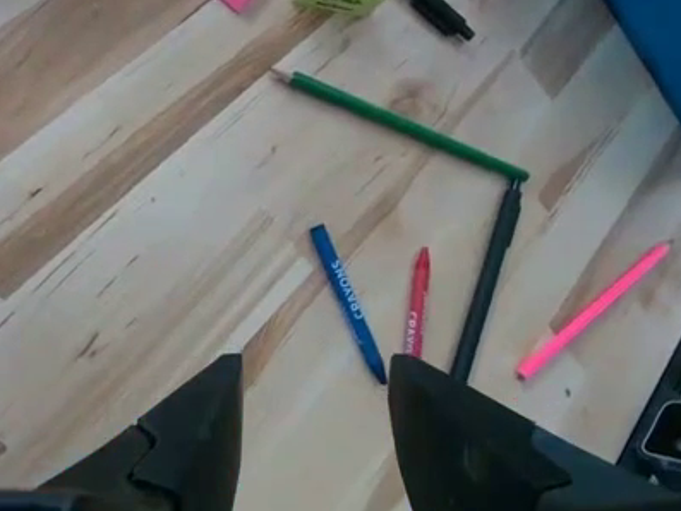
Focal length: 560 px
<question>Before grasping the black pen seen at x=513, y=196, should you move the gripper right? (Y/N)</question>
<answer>Y.</answer>
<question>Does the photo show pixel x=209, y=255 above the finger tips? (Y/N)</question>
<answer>Y.</answer>
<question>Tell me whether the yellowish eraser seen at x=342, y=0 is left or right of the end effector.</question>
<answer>Right.</answer>
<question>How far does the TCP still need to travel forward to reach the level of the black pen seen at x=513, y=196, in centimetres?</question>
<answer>24cm.</answer>
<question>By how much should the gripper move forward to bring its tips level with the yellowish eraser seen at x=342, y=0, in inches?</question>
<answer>9in.</answer>
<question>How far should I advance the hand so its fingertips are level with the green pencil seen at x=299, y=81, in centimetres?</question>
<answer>21cm.</answer>
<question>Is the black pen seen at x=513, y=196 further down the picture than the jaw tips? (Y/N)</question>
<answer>N.</answer>
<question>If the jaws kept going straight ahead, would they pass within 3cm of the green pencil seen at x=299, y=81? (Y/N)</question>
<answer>N.</answer>
